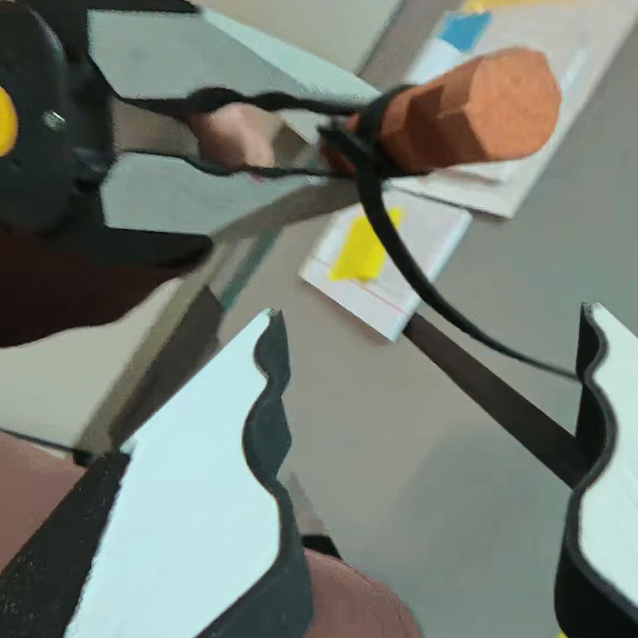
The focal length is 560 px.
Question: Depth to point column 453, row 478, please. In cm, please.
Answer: It's 36.5 cm away.

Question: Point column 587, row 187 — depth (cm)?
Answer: About 38.9 cm.

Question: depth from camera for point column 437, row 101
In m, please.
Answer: Roughly 0.108 m.

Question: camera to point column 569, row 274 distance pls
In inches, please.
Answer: Its depth is about 14.4 in.

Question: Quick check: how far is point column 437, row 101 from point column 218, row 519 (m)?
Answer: Estimated: 0.083 m.

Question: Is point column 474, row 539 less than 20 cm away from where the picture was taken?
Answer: No

